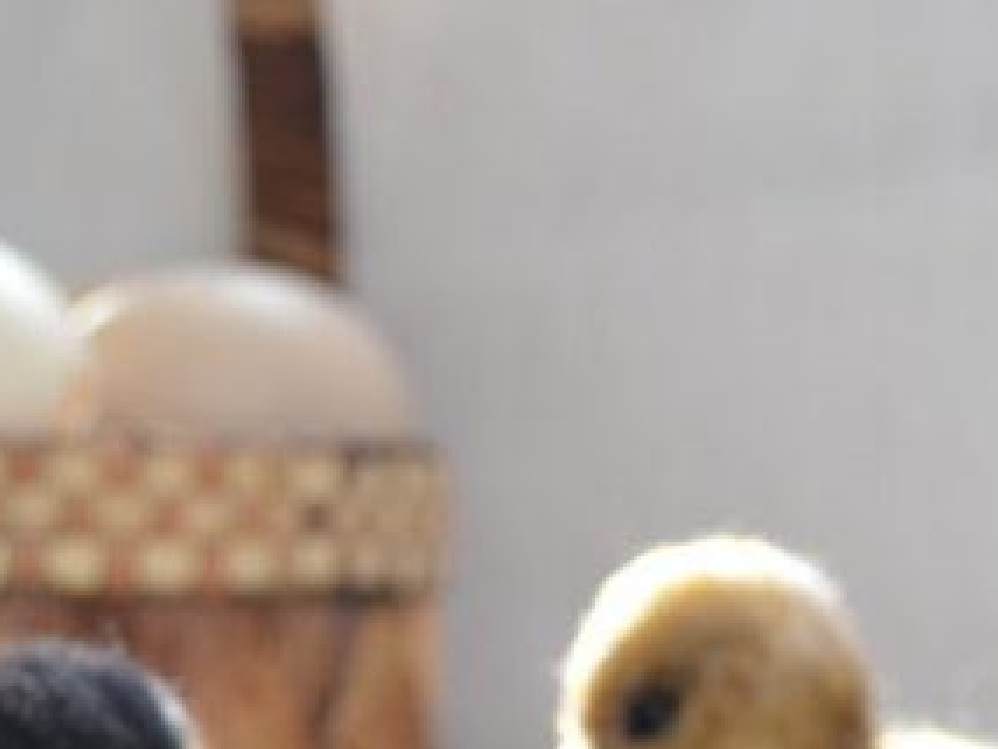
The white egg at (239, 358) sits 68.5 cm from the camera.
The surface at (919, 64) lies at a distance from the white egg at (239, 358) of about 15.5 cm.
The surface at (663, 43) sits 80.2 cm from the camera.
The distance from the camera to the surface at (723, 197) is 80.1 cm.
The z-distance from the camera to the surface at (96, 152) is 85.0 cm.
